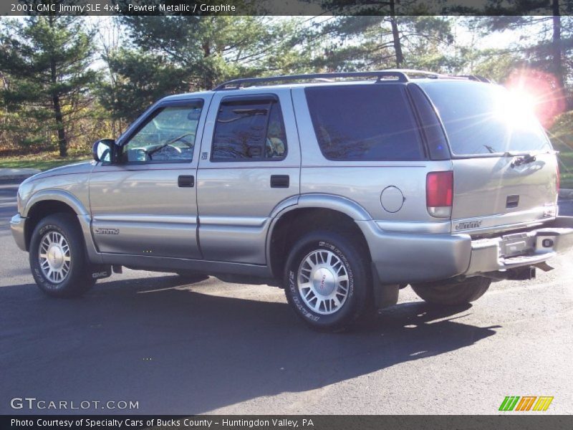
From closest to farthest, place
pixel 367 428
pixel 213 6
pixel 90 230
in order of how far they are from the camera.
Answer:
1. pixel 367 428
2. pixel 90 230
3. pixel 213 6

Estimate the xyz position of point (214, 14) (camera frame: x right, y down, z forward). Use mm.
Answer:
(-3114, -8659, 32906)

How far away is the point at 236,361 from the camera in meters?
5.52

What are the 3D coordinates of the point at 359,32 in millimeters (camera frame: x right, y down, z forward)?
(3061, -7675, 32031)

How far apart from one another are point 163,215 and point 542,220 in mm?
3380

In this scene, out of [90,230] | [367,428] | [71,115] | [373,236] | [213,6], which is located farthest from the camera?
[71,115]

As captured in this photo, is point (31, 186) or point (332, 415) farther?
point (31, 186)

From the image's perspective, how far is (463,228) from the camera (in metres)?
5.70

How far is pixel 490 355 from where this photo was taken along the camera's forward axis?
18.2 ft

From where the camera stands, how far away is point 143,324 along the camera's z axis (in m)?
6.75

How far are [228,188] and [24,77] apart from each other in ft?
119

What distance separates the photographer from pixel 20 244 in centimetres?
830

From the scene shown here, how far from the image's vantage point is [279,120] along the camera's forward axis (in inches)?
256

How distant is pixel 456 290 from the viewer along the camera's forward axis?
22.8 feet

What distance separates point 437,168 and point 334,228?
1.09 meters

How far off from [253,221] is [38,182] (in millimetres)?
2839

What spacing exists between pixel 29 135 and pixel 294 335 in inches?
1559

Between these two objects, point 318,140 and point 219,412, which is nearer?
point 219,412

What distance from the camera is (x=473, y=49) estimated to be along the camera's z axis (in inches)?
1267

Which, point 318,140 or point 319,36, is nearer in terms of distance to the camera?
point 318,140

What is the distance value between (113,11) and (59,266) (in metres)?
28.9

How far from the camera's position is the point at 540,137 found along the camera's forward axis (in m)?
6.62

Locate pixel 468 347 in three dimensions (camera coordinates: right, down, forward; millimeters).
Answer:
(1376, 1002, 5766)
